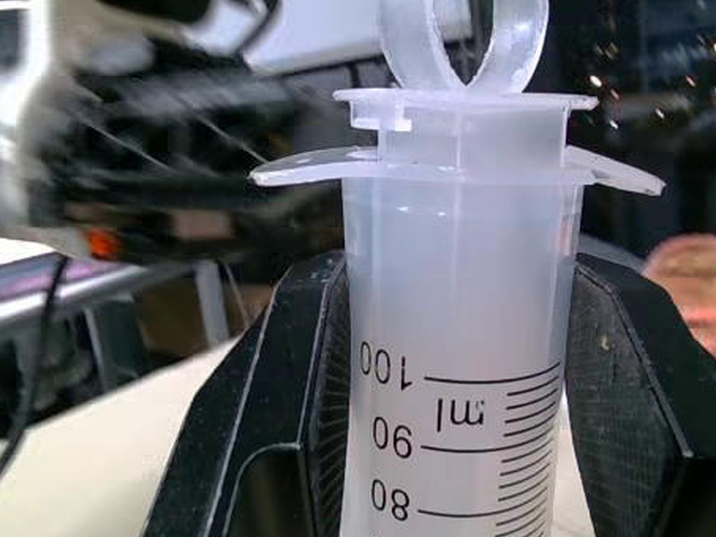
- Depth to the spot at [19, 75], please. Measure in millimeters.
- 174 mm.
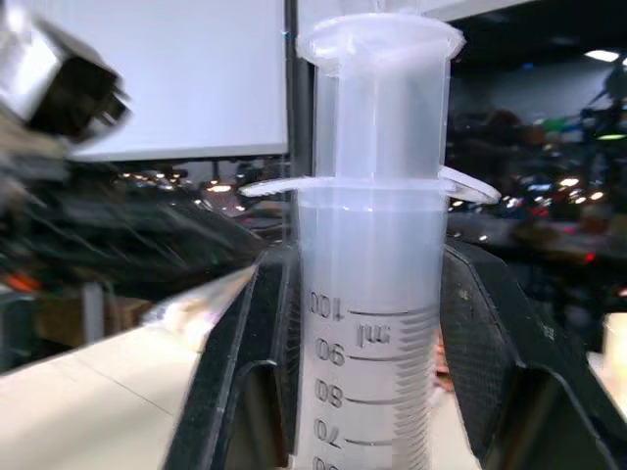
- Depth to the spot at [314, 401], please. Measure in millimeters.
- 84 mm.
